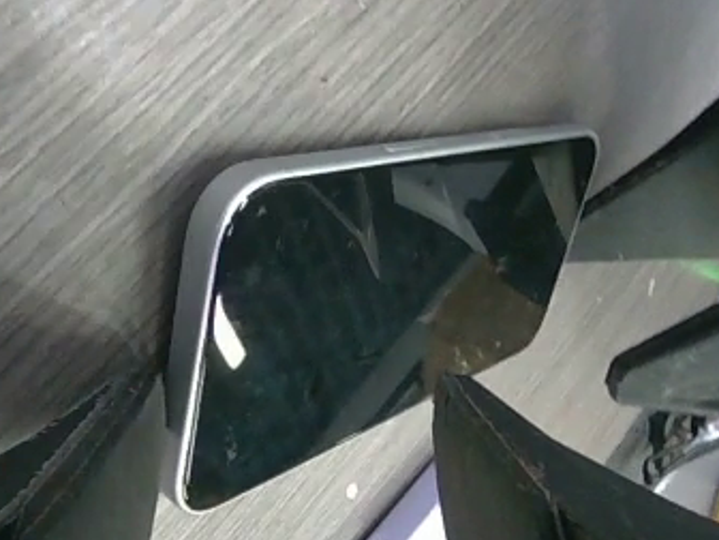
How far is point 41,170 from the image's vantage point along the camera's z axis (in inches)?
4.62

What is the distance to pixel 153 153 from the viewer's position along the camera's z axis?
13.1 cm

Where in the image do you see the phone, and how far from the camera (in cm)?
(375, 303), 18.1 cm

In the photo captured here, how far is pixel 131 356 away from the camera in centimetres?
14.6

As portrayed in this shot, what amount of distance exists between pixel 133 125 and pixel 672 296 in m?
0.314

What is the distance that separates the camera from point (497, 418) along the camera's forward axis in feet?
0.376

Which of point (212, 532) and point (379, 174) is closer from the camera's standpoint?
point (379, 174)

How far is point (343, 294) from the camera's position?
0.556ft

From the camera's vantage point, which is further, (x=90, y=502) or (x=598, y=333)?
(x=598, y=333)

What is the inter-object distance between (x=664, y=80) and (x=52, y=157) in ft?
0.720

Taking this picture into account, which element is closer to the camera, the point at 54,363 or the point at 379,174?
the point at 54,363

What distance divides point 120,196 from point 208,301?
2.3cm

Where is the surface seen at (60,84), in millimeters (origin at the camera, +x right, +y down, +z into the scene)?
(-41, -26, 114)

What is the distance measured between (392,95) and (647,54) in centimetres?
12.2

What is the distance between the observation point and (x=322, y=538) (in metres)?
0.225

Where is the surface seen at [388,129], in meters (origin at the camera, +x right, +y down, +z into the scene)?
(0.006, -0.029, 0.176)

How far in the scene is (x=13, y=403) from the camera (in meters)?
0.130

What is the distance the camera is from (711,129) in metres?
0.238
